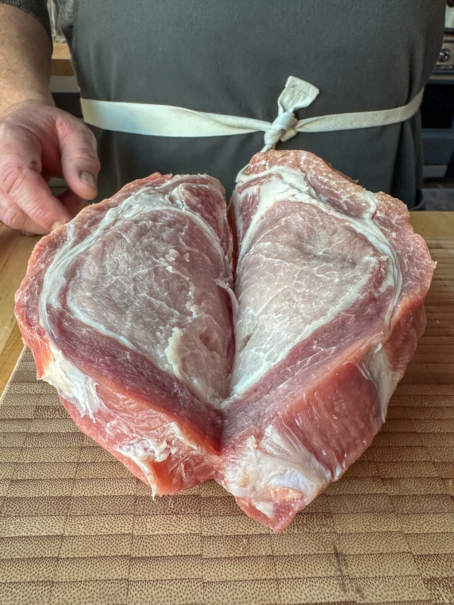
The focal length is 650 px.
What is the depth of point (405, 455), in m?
0.38
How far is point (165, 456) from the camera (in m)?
0.34
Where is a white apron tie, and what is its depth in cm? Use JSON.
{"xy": [238, 124], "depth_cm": 56.8}
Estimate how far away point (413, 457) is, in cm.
38.3
